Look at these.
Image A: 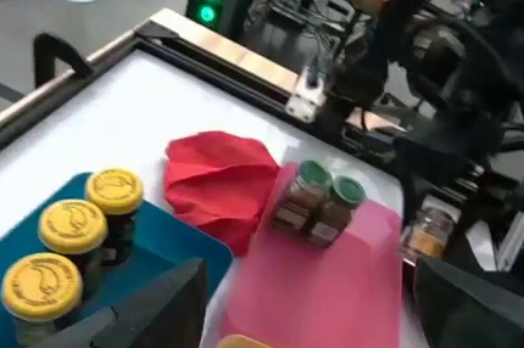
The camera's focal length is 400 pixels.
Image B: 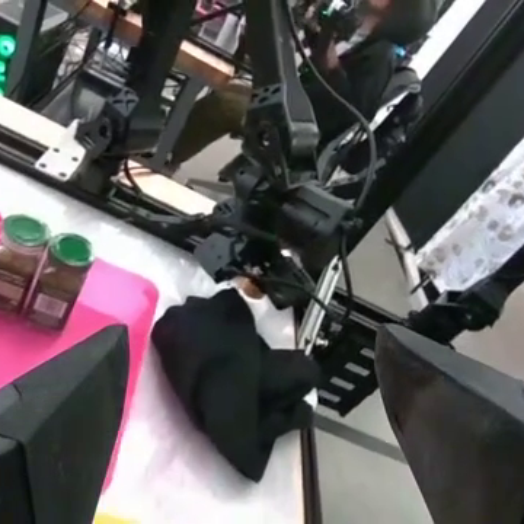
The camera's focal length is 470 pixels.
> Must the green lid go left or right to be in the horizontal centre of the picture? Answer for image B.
Right
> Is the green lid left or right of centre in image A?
Right
